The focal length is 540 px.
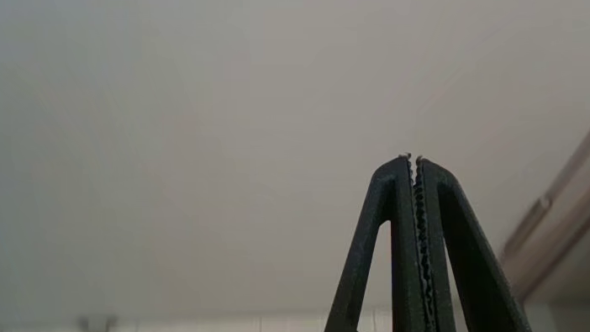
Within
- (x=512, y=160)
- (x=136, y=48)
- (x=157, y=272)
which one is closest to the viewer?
(x=136, y=48)

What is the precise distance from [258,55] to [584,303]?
0.664 metres

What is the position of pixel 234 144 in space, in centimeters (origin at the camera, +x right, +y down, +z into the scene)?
(-5.9, -2.0, 55.7)

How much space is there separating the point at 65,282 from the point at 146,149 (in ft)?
0.973

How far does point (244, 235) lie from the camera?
0.677 meters

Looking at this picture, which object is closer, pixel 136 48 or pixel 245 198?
pixel 136 48

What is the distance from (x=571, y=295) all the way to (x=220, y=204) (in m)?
0.552

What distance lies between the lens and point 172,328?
0.810 meters

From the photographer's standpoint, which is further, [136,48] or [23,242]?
[23,242]

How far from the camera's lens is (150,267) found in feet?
2.377

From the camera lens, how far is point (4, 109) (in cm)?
51.6

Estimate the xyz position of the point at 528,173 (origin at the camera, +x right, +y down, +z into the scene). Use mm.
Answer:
(271, 8, 604)

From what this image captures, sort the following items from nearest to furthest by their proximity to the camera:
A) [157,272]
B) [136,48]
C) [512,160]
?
[136,48] < [512,160] < [157,272]

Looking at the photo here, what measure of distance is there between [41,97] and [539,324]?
2.385ft

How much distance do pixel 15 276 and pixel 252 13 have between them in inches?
19.74

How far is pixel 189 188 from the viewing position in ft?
1.985

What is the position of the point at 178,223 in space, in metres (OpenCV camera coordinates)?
(-0.134, 0.068, 0.653)

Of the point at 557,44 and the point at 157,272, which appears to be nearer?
the point at 557,44

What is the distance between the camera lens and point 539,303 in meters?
0.799

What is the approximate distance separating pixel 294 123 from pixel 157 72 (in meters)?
0.132

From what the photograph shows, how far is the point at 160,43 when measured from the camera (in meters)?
0.465

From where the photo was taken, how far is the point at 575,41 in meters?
0.466

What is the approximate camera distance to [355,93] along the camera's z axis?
50.9 cm
